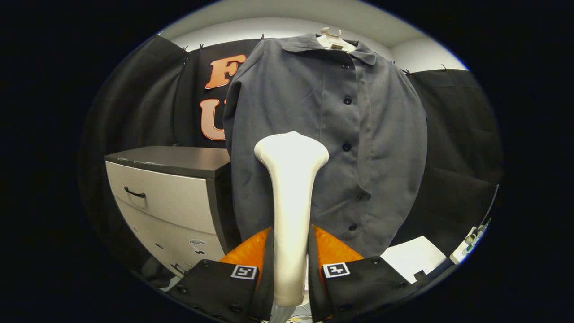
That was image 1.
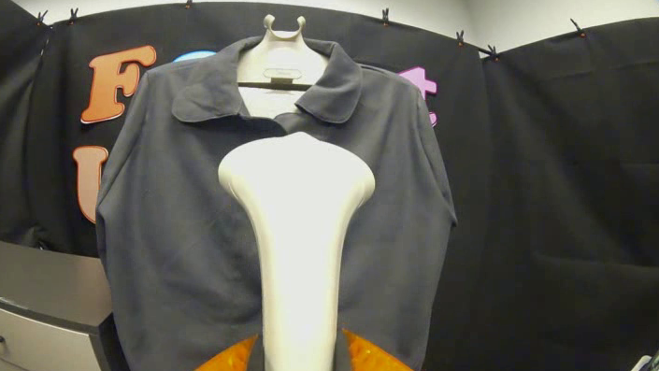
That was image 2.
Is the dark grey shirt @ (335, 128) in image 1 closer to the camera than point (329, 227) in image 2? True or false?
false
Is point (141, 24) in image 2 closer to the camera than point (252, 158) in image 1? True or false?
false
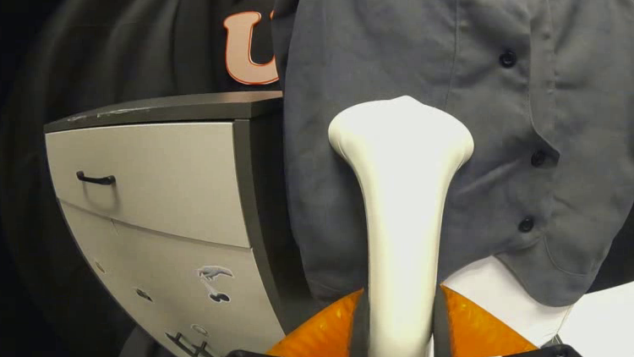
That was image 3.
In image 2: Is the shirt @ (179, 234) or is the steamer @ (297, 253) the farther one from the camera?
the shirt
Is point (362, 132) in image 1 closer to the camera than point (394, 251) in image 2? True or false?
true
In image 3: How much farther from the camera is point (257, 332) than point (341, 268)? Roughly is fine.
roughly 13 cm
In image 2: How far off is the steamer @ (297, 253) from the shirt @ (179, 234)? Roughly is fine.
roughly 24 cm
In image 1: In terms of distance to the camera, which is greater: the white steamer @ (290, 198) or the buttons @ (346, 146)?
the buttons
